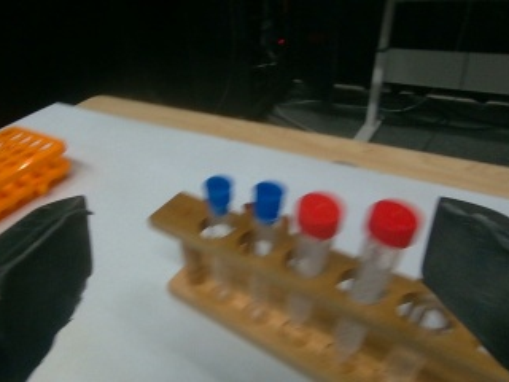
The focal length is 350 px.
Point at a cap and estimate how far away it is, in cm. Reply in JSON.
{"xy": [318, 210], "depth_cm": 15.1}
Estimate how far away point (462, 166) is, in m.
0.414
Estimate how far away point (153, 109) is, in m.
0.649
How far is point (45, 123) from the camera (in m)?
0.596
